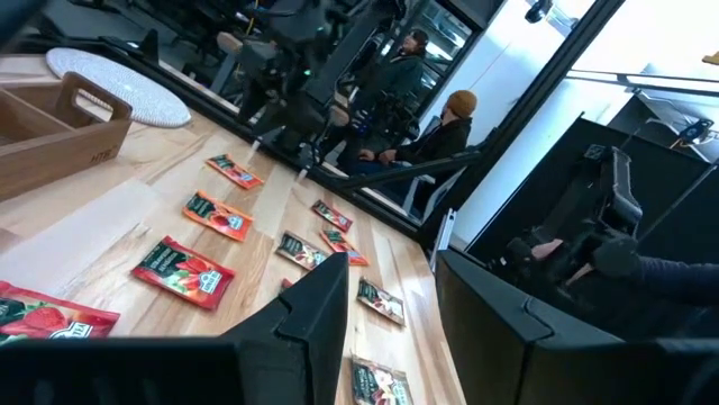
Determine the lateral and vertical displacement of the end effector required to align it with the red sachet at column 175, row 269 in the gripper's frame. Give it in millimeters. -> It's 178 mm to the left and 108 mm down.
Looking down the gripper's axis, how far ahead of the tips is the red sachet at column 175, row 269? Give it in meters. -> The red sachet at column 175, row 269: 0.189 m.
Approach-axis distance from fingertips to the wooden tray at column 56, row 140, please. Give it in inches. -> The wooden tray at column 56, row 140 is 8.1 in ahead.
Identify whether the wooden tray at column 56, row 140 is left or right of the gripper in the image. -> Hmm, left.
